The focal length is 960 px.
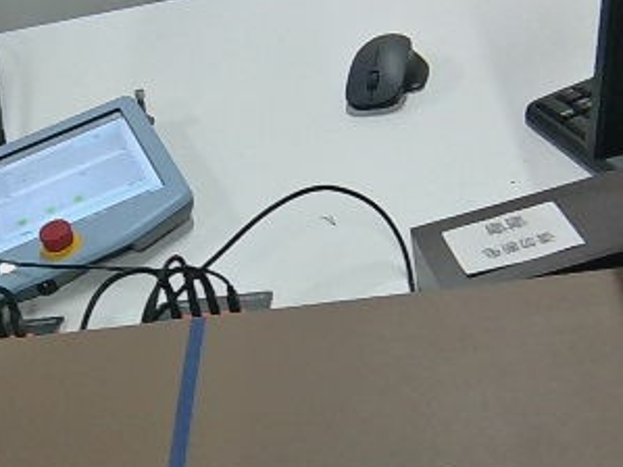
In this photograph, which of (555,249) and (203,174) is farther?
(203,174)

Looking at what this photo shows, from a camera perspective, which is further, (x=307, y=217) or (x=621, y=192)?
(x=307, y=217)

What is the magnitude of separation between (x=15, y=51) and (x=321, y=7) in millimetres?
390

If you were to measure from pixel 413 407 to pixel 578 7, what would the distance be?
2.040ft

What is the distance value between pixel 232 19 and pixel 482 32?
299mm

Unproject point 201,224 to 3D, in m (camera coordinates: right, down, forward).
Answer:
(-0.098, -0.008, 0.855)

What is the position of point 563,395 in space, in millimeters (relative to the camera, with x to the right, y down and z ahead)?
(131, 85, 523)

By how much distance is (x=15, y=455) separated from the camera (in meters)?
0.548

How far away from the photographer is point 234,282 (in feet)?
2.591

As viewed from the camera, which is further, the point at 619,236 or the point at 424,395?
the point at 619,236

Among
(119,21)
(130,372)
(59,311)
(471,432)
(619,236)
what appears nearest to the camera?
(471,432)

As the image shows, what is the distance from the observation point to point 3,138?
101.1 cm

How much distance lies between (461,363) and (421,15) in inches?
23.63

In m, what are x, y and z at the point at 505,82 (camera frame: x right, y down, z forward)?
(0.180, -0.142, 0.940)

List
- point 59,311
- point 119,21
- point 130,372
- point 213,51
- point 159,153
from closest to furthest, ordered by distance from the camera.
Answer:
point 130,372 → point 59,311 → point 159,153 → point 213,51 → point 119,21

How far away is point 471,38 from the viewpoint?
3.323 feet

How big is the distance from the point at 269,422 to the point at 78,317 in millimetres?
305

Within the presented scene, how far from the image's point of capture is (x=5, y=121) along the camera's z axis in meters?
1.056

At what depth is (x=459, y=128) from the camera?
2.944 ft

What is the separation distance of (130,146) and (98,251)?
0.148 metres

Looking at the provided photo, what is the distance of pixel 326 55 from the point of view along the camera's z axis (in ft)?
3.416

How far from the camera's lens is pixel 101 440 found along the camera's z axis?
0.547 metres

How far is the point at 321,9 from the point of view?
3.671 feet
